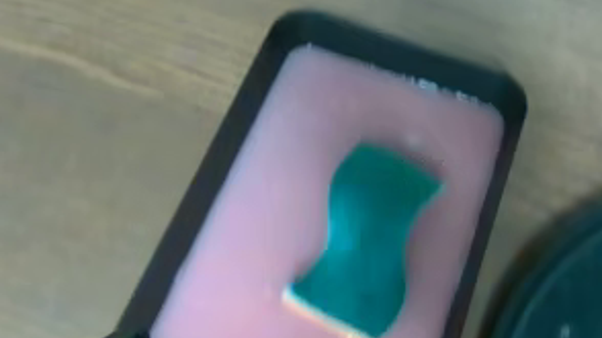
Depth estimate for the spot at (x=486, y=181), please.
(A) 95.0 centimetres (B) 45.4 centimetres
(B)
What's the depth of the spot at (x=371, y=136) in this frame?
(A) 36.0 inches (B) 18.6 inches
(B)
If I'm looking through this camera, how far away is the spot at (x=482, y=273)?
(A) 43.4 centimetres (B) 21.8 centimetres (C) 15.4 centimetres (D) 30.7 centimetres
(A)
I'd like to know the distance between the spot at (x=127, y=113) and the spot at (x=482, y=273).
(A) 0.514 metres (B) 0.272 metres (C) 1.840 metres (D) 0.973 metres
(B)
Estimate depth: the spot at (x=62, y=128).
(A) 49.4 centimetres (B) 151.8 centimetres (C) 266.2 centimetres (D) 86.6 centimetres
(A)
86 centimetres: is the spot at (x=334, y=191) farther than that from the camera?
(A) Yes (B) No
(B)
